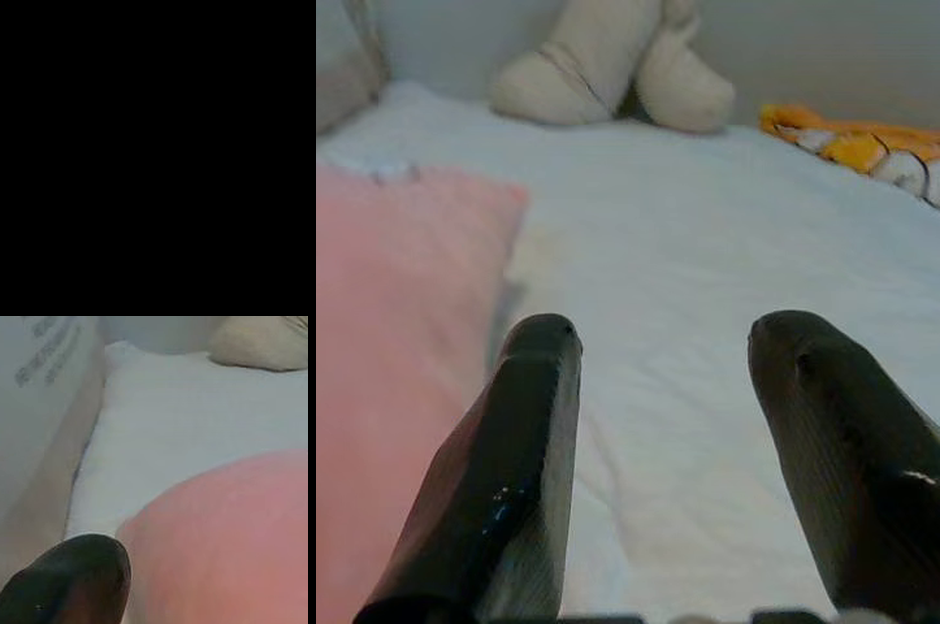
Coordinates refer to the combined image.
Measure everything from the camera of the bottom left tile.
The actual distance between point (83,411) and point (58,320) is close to 11.0 cm.
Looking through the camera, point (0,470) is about 35.8 cm away.
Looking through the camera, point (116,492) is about 54.7 cm away.
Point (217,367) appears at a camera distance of 101.3 cm.
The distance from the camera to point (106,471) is 59.2 cm.
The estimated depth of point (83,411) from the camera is 67.4 cm.
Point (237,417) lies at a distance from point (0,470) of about 45.4 cm.
